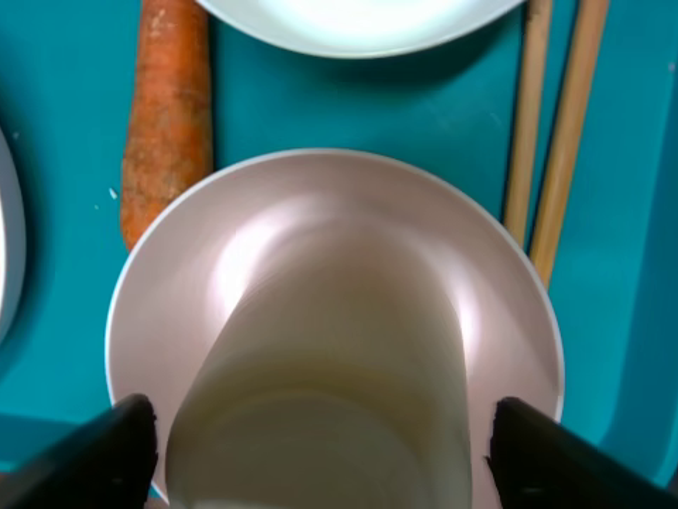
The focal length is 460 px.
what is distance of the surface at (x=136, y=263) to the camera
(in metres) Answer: about 0.12 metres
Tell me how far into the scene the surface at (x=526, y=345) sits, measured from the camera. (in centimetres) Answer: about 11 centimetres
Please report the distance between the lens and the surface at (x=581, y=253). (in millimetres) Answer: about 154 millimetres
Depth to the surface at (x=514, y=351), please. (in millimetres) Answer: about 118 millimetres
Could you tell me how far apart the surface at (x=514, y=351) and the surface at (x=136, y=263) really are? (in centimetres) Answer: about 10 centimetres
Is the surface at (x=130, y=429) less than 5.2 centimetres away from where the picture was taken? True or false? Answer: false
